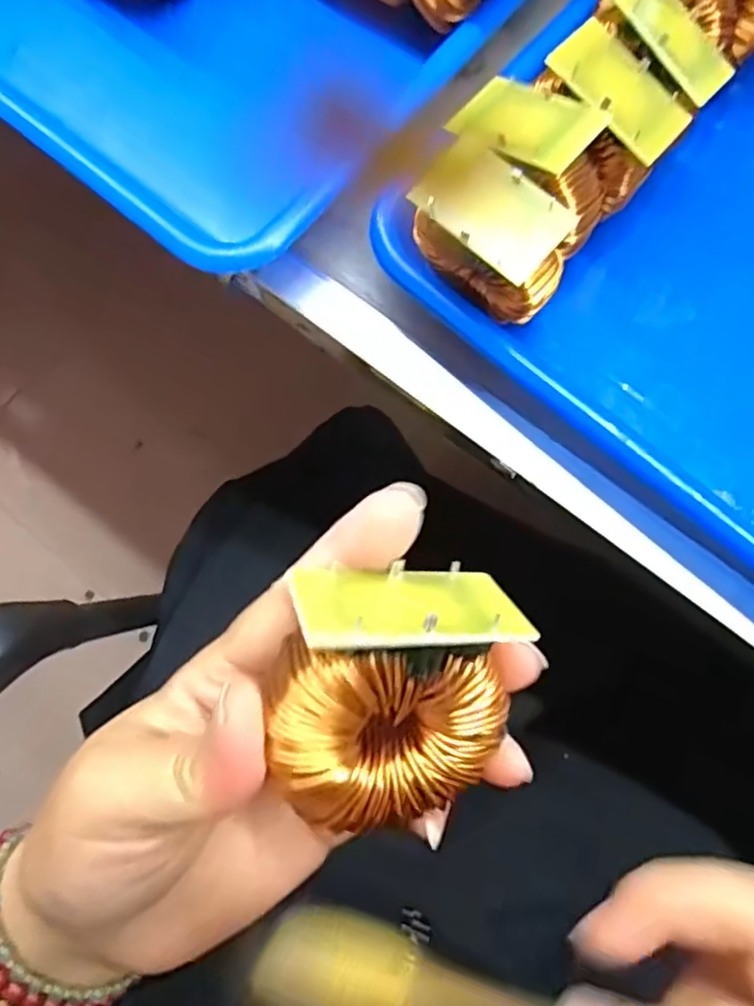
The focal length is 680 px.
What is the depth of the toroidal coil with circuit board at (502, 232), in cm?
24.3
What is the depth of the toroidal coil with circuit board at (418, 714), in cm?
16.0
